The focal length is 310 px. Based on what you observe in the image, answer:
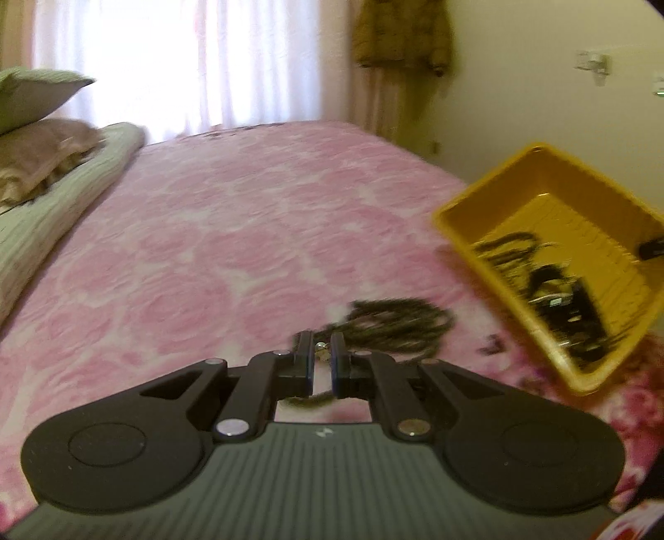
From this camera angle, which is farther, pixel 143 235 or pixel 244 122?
pixel 244 122

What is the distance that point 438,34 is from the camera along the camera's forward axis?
1345 millimetres

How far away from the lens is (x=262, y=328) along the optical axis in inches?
10.34

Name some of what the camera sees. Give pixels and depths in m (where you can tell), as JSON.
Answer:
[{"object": "dark bead necklace", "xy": [398, 326]}, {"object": "bed", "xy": [248, 216], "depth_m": 0.469}]

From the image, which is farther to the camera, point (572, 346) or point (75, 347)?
point (75, 347)

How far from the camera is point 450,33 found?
1343 millimetres

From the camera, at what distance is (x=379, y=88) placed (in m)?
1.708

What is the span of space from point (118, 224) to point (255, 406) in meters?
0.529

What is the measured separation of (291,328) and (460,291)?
0.582ft

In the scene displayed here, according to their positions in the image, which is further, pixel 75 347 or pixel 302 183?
pixel 302 183

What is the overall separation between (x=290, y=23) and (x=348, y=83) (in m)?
0.521

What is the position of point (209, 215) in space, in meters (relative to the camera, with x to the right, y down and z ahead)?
(-0.188, -0.077, 0.476)

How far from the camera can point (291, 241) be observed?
1.299 ft

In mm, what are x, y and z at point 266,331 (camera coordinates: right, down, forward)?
(-50, 59, 261)

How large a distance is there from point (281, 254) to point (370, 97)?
1.766 meters

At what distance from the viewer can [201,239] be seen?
15.95 inches

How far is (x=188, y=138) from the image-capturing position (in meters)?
1.063

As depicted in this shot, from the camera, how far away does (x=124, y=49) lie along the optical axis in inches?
45.11
